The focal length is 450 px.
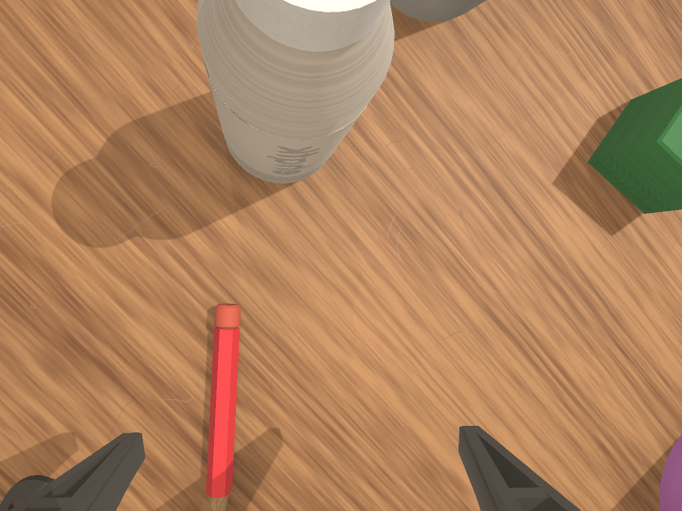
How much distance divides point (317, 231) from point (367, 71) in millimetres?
91

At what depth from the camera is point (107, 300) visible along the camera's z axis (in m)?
0.164

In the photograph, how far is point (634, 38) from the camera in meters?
0.207

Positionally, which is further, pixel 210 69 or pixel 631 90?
pixel 631 90

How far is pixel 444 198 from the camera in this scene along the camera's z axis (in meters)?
0.189

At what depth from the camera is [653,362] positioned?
0.680 feet

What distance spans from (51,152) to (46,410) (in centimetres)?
9.2

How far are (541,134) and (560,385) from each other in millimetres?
111

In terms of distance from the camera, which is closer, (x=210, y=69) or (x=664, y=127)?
(x=210, y=69)

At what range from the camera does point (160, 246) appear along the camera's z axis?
0.168 m

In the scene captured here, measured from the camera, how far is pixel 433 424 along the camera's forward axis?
0.187 metres

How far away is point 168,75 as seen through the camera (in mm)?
169

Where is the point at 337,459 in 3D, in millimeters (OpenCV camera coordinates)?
(-1, 82, 180)

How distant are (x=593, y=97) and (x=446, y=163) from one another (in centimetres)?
7.8

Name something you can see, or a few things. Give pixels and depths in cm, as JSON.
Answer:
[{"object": "bottle", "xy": [292, 77], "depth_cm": 8.7}, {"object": "pencil", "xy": [223, 405], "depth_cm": 16.3}, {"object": "block", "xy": [646, 150], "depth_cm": 17.3}]

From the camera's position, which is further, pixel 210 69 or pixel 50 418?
pixel 50 418

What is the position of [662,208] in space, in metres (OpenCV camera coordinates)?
(0.140, -0.020, 0.195)

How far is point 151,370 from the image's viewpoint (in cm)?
16.7
